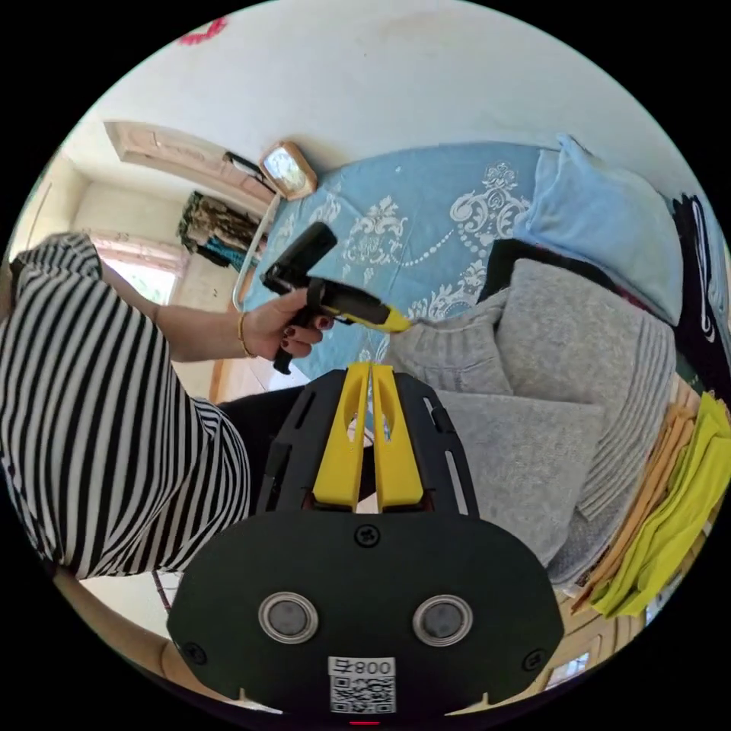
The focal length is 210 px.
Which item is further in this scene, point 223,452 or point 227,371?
point 227,371

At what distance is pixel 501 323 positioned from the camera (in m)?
0.165

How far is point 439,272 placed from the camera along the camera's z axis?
1.331ft

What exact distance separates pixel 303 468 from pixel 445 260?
0.468 metres

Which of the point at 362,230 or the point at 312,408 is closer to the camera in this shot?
the point at 312,408

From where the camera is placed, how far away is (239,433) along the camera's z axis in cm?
33.0

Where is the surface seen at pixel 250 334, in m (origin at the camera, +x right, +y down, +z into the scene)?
(-0.142, -0.047, 0.248)

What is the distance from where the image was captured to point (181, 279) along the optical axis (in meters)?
2.142

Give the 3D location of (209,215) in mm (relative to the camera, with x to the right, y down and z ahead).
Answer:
(-1527, -1550, 1451)

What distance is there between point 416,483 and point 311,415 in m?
0.048

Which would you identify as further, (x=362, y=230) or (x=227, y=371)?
(x=227, y=371)

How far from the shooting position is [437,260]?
1.346ft

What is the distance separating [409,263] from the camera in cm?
45.5

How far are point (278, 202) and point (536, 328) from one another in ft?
4.650

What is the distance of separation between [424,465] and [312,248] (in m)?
0.259

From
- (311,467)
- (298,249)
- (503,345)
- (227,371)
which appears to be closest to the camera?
(311,467)

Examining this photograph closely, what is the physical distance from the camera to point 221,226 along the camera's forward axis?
1562 mm

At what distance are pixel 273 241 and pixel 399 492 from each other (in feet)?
4.263

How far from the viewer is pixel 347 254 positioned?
1.953 feet

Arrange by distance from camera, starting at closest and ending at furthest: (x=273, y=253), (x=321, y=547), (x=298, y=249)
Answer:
(x=321, y=547), (x=298, y=249), (x=273, y=253)

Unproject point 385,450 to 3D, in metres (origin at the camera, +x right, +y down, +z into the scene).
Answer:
(0.008, 0.028, 0.073)

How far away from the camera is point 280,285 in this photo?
0.775ft

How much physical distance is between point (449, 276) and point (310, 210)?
0.793 meters
